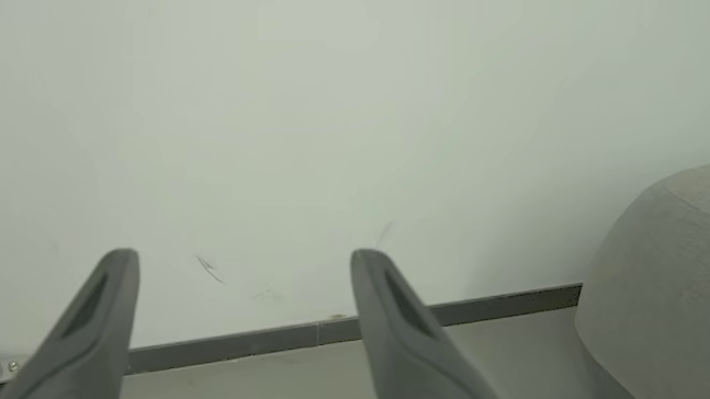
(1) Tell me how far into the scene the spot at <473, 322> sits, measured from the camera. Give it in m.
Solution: Its depth is about 1.017 m.
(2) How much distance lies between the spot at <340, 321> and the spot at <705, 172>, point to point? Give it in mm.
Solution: ~549 mm
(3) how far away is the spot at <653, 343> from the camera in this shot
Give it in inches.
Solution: That's 26.3 in.
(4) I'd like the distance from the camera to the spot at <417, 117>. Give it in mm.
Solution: Roughly 811 mm.
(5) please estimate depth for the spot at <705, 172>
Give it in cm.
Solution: It's 70.3 cm away.
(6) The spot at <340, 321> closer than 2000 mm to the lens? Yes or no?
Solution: yes
